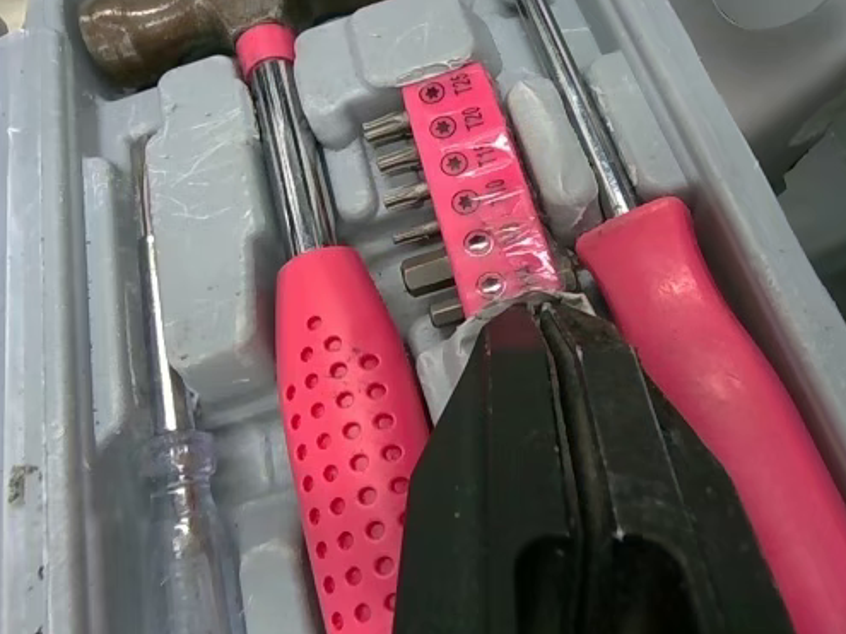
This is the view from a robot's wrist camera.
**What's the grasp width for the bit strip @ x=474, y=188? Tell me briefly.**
Close to 1.6 centimetres.

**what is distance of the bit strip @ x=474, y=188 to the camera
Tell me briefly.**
Its depth is about 11.4 centimetres.

